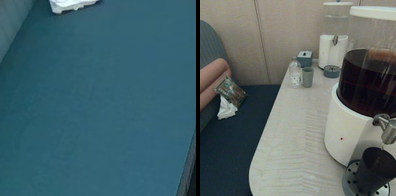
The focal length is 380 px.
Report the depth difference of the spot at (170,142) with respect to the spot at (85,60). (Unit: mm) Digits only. -191
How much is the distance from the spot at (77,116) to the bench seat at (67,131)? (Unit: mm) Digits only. 35
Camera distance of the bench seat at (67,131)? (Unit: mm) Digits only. 676
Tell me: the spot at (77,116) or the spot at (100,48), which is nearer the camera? spot at (77,116)
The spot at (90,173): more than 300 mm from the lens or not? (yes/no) Yes
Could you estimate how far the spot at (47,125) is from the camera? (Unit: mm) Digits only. 696
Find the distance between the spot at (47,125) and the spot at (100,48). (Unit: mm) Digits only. 216
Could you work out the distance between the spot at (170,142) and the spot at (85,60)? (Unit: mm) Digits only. 278
